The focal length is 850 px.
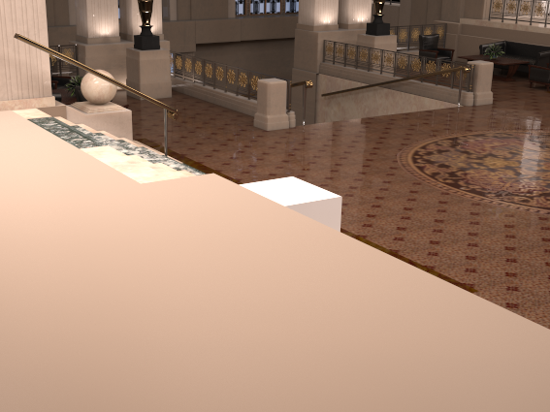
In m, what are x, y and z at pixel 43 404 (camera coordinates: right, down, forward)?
(-1.11, 0.95, 4.00)

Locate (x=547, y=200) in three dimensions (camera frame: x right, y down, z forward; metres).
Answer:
(3.44, -0.06, 11.00)

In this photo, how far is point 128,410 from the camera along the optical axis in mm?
3977

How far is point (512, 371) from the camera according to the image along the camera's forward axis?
14.6ft

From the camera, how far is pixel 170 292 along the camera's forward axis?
5.37 m

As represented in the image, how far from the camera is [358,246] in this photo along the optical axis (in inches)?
247

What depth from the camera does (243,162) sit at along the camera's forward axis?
41.2 ft

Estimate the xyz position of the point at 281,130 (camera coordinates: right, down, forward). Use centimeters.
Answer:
(11, -128, 1471)

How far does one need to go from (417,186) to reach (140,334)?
7266 mm

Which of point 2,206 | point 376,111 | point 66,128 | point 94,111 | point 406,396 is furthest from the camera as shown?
point 376,111

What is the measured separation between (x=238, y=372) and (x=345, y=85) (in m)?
16.4

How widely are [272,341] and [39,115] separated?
22.7 feet

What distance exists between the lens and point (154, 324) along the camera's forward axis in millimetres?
4903

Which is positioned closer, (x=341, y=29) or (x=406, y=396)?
(x=406, y=396)

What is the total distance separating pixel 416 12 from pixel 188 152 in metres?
14.0

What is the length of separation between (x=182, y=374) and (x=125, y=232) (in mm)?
2332

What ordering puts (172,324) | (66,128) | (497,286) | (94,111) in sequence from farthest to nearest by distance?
1. (94,111)
2. (66,128)
3. (497,286)
4. (172,324)

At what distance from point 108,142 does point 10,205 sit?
3008 mm

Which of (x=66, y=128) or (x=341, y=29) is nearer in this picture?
(x=66, y=128)

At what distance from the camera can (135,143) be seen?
1157 cm

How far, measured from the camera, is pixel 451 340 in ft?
15.7

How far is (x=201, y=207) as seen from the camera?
23.3 ft
